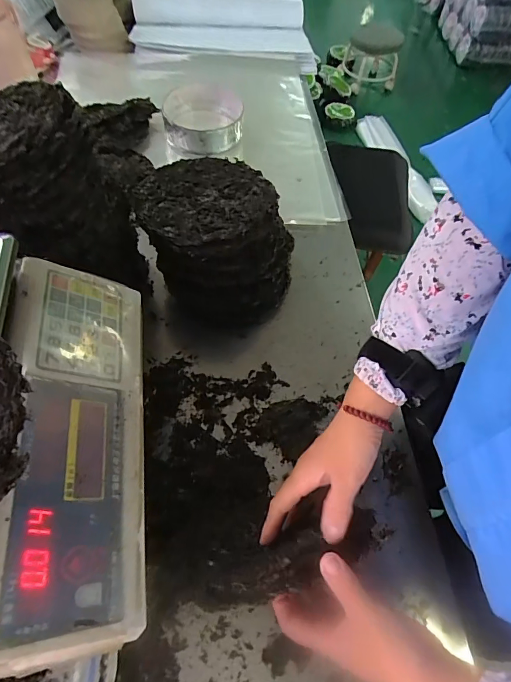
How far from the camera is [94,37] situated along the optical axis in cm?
113.6

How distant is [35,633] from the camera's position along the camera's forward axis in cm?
25.1

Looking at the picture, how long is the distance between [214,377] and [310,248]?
0.33 metres

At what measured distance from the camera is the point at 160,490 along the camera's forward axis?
50.4cm

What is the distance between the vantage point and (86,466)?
1.061 ft

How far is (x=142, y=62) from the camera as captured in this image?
1.08 metres

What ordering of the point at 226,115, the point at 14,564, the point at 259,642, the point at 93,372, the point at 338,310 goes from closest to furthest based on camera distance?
the point at 14,564
the point at 93,372
the point at 259,642
the point at 338,310
the point at 226,115

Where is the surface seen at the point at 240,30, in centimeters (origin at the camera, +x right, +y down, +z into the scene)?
(-4.9, -102.9, 129.4)

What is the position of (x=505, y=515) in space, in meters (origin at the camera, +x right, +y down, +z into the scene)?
(0.151, 0.106, 0.236)

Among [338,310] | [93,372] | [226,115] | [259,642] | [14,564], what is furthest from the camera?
[226,115]

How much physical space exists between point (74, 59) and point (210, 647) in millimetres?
1348

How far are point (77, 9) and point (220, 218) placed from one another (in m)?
0.97

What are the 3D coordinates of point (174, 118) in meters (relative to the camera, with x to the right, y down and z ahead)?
(-0.193, -0.532, 0.934)

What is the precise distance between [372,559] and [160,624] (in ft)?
0.88

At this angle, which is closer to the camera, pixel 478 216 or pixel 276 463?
pixel 478 216

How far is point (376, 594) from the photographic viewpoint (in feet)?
1.57

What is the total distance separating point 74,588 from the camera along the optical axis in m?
0.28

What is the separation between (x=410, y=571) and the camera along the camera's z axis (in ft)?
1.63

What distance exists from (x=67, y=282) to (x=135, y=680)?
0.42 meters

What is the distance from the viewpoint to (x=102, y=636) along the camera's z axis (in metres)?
0.28

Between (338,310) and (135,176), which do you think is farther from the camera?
(135,176)

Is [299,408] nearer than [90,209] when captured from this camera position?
No

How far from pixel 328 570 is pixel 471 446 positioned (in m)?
0.15
